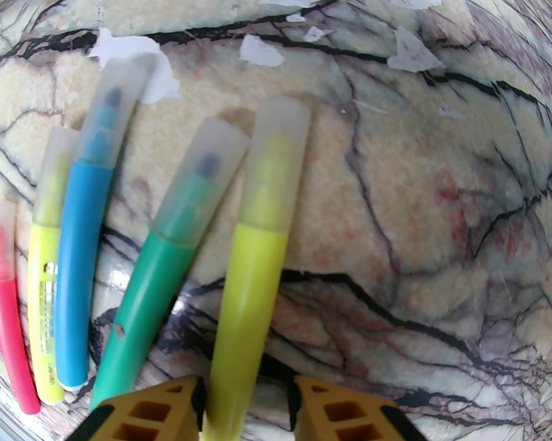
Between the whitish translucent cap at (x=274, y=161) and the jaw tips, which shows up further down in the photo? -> the jaw tips
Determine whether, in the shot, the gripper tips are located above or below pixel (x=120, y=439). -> above
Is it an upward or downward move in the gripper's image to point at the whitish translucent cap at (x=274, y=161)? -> up
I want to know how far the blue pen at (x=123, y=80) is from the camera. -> 82 mm
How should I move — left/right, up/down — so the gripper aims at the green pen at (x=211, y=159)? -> left: 13 mm / up: 62 mm
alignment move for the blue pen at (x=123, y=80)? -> left: 45 mm / up: 90 mm
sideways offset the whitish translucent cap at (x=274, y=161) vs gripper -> right: 5 mm
